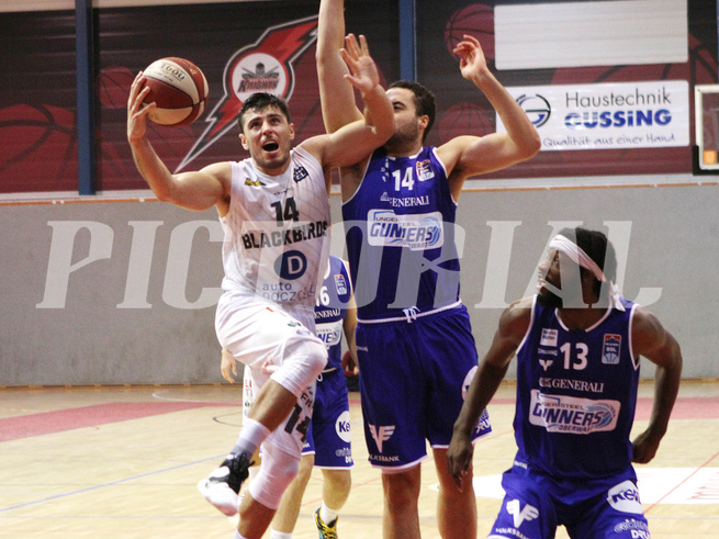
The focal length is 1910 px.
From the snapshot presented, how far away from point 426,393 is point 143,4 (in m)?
25.1

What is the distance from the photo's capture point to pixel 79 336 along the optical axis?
32.0m

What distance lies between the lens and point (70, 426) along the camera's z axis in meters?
23.0

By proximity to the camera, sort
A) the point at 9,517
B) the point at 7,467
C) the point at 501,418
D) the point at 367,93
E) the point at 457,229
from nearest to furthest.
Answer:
the point at 367,93, the point at 9,517, the point at 7,467, the point at 501,418, the point at 457,229

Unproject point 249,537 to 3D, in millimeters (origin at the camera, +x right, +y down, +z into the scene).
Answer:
(-521, 1272, 9045)

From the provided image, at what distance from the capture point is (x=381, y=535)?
11860 millimetres

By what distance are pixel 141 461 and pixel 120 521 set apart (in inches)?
204

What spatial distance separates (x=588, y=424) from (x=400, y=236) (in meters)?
2.16

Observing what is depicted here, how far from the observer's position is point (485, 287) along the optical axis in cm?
3009

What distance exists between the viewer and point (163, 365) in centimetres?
3171

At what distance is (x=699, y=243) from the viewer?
1151 inches

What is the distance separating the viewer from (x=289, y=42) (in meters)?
33.0

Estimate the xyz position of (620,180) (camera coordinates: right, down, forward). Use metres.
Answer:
(4.23, -1.44, 30.89)

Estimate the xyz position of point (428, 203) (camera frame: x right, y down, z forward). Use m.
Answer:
(0.35, -0.33, 9.56)

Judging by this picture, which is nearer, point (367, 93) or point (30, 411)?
point (367, 93)

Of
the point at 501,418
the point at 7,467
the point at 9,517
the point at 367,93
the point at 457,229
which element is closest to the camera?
the point at 367,93

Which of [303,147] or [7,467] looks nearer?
[303,147]

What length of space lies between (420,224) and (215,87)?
23.9 m

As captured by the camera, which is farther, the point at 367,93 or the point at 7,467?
the point at 7,467

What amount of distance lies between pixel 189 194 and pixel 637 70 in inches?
889

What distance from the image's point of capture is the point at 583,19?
30936 millimetres

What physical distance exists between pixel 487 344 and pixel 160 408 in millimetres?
6190

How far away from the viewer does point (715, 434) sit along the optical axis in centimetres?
1936
